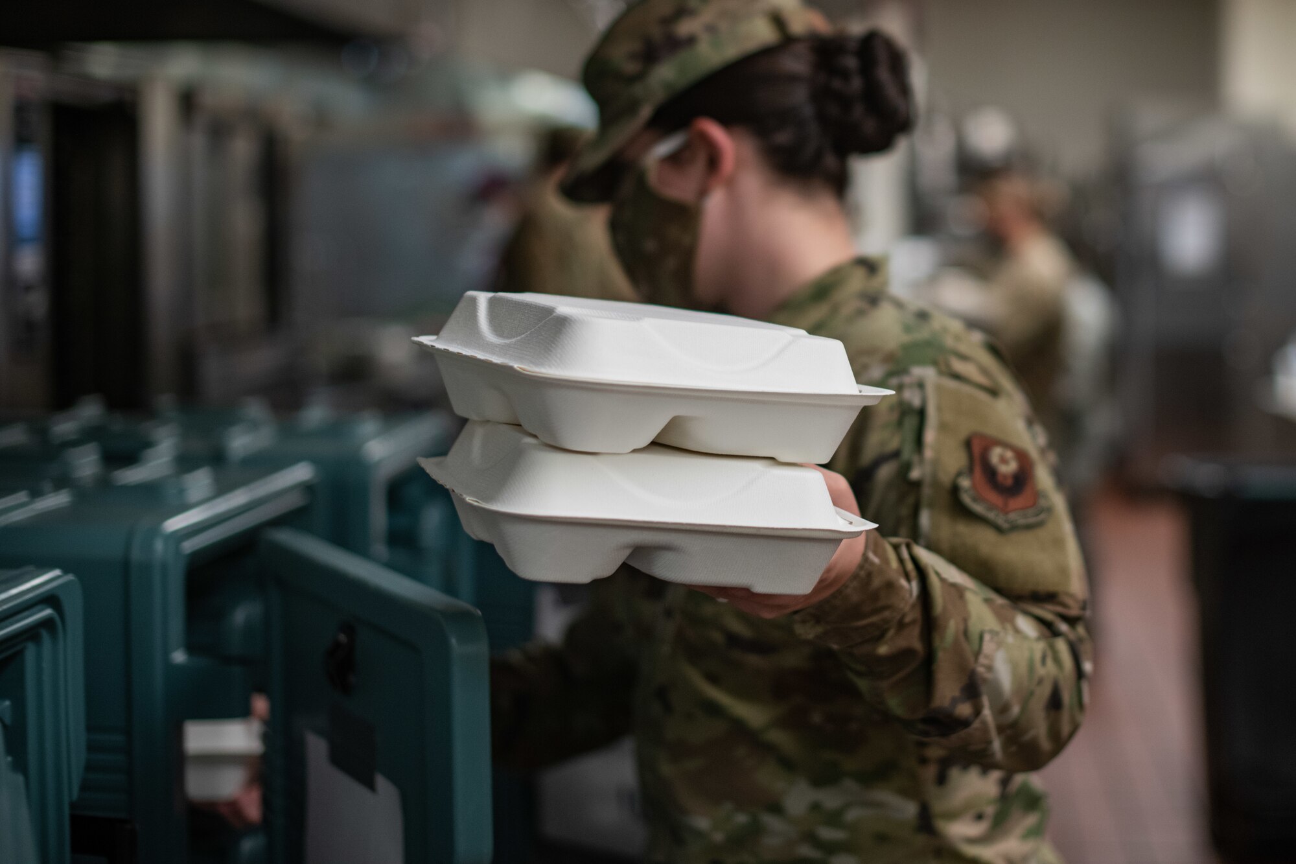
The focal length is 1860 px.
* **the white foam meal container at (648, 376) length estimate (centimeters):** 23.5
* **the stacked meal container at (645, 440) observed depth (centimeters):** 91.7
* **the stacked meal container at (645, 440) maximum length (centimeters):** 21.6
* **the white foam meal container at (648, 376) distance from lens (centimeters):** 90.3
